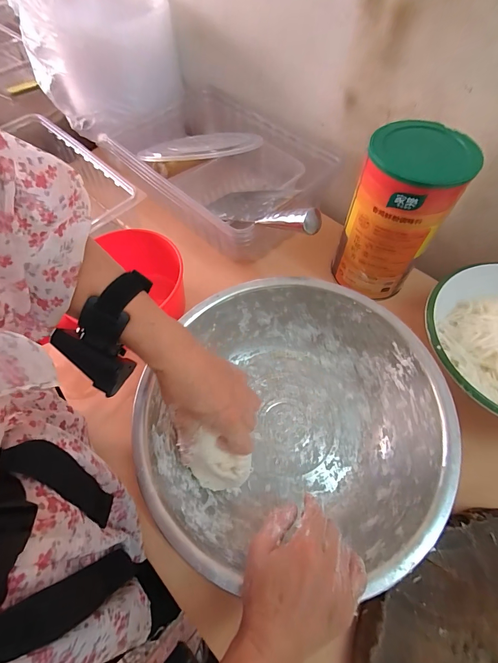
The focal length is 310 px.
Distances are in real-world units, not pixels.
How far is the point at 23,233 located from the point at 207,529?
32.5 cm

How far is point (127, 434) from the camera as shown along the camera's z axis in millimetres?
439

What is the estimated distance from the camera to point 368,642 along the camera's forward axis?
30.4 cm

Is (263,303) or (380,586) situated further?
(263,303)

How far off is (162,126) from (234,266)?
34.0 cm

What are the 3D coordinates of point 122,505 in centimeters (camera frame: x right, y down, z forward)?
(-13.8, 19.1, 34.4)

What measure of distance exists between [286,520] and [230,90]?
2.516ft

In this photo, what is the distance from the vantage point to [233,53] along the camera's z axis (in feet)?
2.034

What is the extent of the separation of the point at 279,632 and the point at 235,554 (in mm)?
94

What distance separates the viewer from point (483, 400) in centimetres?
35.2

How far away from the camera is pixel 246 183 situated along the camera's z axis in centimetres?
67.3

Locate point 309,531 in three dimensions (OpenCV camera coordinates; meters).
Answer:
(0.051, 0.167, 0.263)

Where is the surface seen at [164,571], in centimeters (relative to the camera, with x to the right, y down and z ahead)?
(-9.9, 28.4, 37.2)

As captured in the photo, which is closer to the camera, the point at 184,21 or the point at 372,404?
the point at 372,404

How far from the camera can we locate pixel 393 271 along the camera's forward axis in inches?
18.56

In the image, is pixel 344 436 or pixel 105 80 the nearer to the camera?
pixel 344 436

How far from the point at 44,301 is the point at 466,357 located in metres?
0.464

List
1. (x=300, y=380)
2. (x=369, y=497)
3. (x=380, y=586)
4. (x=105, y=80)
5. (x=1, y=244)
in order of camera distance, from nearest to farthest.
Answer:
(x=1, y=244)
(x=380, y=586)
(x=369, y=497)
(x=300, y=380)
(x=105, y=80)

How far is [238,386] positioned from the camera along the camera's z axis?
0.311m

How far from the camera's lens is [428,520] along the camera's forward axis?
292 mm

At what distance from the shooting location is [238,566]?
0.297 m

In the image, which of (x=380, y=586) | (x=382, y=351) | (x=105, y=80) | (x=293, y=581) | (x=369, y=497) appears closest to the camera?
(x=293, y=581)

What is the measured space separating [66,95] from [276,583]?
81.3 cm
